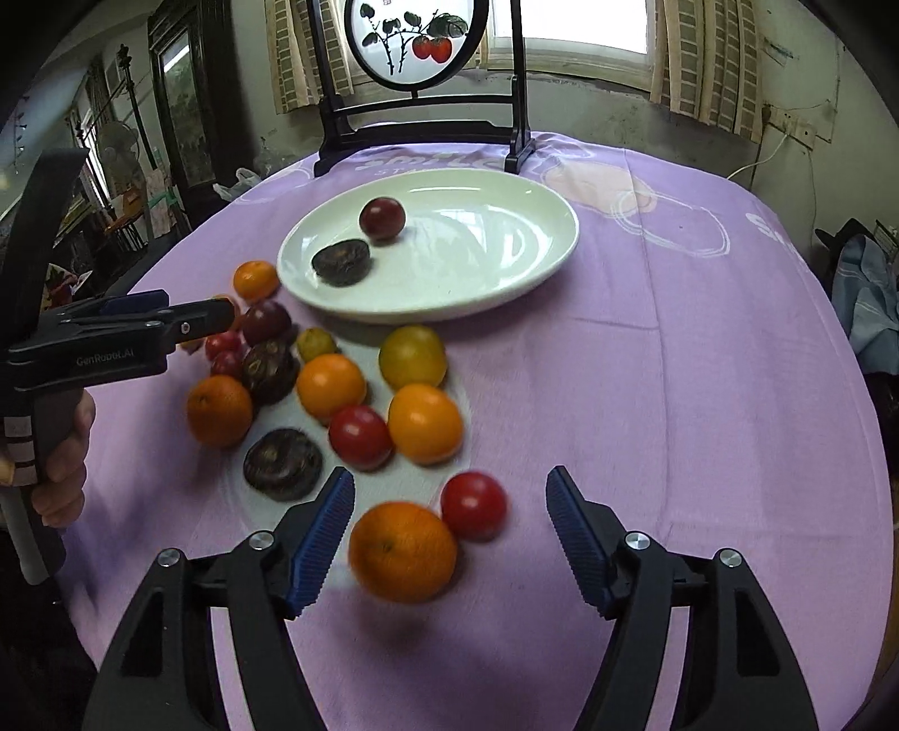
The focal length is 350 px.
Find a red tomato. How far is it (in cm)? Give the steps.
Location: (472, 498)
Endpoints: (440, 506), (507, 506)
Apparent size = 507 - 440 = 67 px
Physical size ~ 2.7 cm
Distance = focal length * physical size / apparent size = 350 * 2.7 / 67 = 14.1 cm
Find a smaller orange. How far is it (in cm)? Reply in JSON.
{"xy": [332, 382], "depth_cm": 17.2}
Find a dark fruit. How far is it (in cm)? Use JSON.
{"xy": [282, 465], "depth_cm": 15.5}
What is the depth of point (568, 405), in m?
0.185
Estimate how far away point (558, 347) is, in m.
0.211
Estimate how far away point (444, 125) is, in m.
0.441
